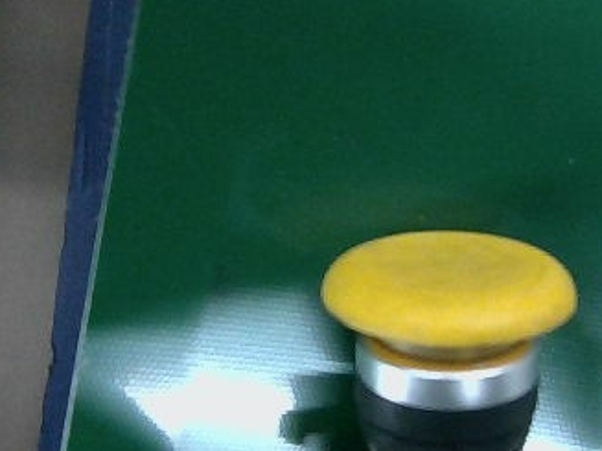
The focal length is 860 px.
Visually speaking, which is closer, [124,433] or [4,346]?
[124,433]

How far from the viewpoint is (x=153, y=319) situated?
0.482 ft

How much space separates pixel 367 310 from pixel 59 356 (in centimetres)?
11.1

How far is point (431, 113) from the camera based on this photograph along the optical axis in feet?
0.467

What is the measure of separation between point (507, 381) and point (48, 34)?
0.434 ft

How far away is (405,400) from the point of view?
0.430ft

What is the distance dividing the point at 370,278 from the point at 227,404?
0.119 feet

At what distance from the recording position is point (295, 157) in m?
0.143

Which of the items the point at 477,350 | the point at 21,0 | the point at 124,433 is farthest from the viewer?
the point at 21,0

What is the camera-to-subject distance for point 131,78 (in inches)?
5.41

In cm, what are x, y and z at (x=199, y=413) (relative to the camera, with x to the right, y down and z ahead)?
(-1.8, 3.3, 15.1)

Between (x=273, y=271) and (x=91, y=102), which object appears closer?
(x=273, y=271)

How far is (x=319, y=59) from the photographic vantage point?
13.9 centimetres

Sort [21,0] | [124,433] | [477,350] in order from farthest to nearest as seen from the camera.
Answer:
[21,0], [124,433], [477,350]

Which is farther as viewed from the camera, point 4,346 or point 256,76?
point 4,346

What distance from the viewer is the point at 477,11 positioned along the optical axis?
140 mm

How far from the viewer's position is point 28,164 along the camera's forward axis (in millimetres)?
207

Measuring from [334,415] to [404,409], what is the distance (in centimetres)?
2.4

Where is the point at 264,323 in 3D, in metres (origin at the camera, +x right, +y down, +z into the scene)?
(-0.006, 0.017, 0.148)

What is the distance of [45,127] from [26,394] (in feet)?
0.217

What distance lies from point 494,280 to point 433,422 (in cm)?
2.4

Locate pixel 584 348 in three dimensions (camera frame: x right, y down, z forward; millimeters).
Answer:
(52, 23, 153)

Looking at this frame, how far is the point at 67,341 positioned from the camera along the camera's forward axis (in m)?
0.217
